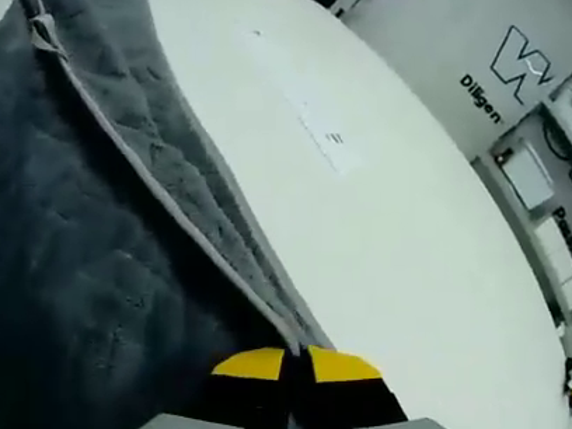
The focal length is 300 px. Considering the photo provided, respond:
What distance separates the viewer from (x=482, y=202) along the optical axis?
56.0cm

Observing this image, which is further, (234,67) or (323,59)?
(323,59)

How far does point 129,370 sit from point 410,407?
17.4cm

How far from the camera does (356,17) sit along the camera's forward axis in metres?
2.197

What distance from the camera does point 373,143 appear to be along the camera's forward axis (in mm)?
346

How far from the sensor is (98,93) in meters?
0.144

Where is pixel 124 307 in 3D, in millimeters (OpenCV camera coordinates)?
(-65, 37, 102)

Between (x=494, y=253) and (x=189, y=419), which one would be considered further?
(x=494, y=253)

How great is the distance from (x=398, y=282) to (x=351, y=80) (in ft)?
1.173

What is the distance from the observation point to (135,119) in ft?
0.498

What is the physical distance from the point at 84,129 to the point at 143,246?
7.5 centimetres

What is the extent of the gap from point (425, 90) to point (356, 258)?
8.208ft

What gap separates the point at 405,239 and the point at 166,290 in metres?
0.222

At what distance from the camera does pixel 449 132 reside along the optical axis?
2.142m

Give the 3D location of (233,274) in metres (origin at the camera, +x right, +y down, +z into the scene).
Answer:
(-0.024, 0.027, 0.130)

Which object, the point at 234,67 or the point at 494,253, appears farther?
the point at 494,253

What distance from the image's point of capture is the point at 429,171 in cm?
42.0

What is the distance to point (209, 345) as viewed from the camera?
115mm

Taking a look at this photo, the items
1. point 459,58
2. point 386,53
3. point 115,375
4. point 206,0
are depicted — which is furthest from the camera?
point 386,53

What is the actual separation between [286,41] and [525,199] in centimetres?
195.4

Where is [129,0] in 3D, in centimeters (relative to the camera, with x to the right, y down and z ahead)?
(-17.7, -24.0, 23.5)

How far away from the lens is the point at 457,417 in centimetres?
17.5

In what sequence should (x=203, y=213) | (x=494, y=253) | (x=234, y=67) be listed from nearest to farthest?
(x=203, y=213) < (x=234, y=67) < (x=494, y=253)
